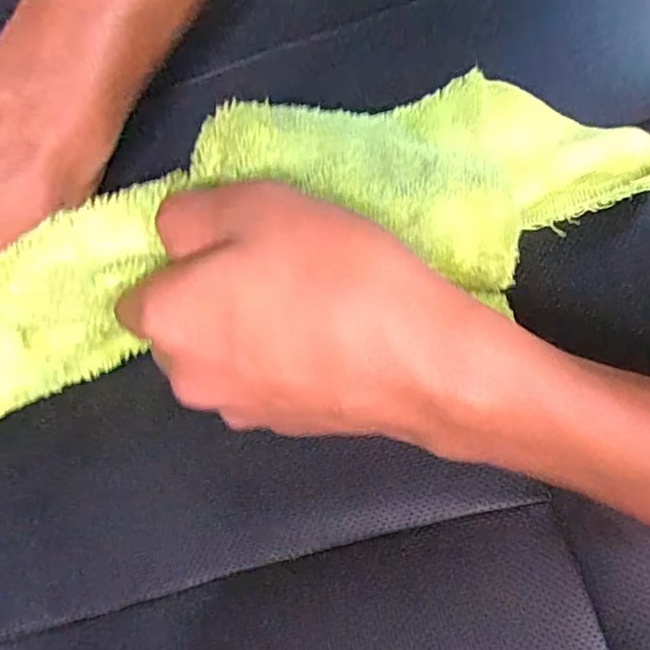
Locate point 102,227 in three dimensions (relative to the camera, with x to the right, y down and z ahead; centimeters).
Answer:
(-7.7, -3.3, 22.9)

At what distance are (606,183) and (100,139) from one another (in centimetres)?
23.0

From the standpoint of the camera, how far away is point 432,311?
0.170 metres

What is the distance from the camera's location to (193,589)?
0.258 m

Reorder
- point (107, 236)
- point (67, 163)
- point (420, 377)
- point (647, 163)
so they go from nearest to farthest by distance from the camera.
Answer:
point (420, 377)
point (107, 236)
point (647, 163)
point (67, 163)

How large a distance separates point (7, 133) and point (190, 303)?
15.3 cm

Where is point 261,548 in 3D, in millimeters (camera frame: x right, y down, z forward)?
(-27, 101, 256)

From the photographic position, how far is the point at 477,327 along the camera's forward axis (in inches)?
6.62

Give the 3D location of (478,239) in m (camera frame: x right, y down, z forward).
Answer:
(0.062, -0.033, 0.229)

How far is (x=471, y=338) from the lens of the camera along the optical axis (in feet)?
0.549

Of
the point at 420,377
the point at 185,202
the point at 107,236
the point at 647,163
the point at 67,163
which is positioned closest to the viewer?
the point at 420,377

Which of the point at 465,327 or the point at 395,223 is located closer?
the point at 465,327

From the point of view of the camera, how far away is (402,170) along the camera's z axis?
0.239 metres

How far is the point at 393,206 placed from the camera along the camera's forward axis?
22.4cm

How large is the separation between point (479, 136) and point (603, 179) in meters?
0.061

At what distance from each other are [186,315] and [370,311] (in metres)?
0.057

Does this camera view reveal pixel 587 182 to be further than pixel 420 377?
Yes

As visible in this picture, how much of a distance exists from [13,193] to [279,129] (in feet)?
0.434

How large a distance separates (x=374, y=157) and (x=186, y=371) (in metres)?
0.112

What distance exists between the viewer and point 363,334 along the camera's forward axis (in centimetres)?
17.1

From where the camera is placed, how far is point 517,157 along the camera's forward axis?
0.883 feet

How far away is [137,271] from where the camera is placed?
235mm
